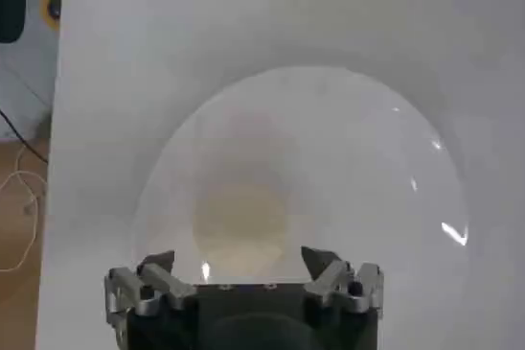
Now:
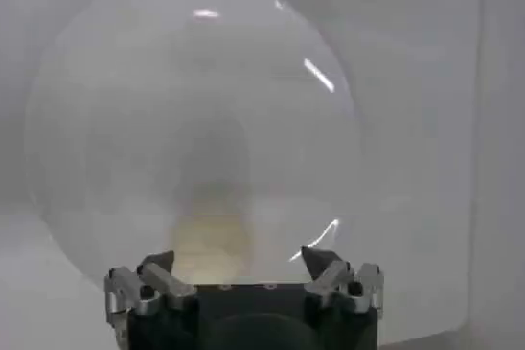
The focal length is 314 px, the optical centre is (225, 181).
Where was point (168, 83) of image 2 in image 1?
[274, 172]
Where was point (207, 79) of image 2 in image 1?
[313, 169]
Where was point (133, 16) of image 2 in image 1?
[250, 107]
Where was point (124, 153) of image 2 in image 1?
[222, 241]
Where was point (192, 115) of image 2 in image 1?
[294, 205]
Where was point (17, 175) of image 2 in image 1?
[117, 255]
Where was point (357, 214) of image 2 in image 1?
[454, 318]
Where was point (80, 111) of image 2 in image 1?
[187, 198]
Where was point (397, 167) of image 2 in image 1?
[504, 270]
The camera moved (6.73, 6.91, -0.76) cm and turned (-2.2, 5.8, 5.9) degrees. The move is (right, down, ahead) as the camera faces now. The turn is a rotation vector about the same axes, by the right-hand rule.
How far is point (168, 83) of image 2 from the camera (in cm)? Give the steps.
In image 1: (274, 172)
Lens distortion: small
With the camera's turn undone = (274, 172) rotated by (2.2, -5.8, -5.9) degrees = (240, 157)
Shift in y = 157 − 83 = 74 px
Pixels from centre = 157 − 181 = -24 px
Depth = (focal length × move down − pixels from centre × move ahead) ÷ shift = (314 × 6.91 − (-24) × (-0.76)) ÷ 74 = (2169.74 − 18.24) ÷ 74 = 2151.5 ÷ 74 = 29.1 cm
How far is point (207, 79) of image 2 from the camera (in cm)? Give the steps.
In image 1: (313, 169)
Lens distortion: small
With the camera's turn undone = (313, 169) rotated by (2.2, -5.8, -5.9) degrees = (278, 150)
Shift in x = 278 − 207 = 71 px
Pixels from centre = 278 − 225 = 53 px
Depth = (focal length × move right − pixels from centre × move ahead) ÷ shift = (314 × 6.73 − 53 × (-0.76)) ÷ 71 = (2113.22 − (-40.28)) ÷ 71 = 2153.5 ÷ 71 = 30.3 cm
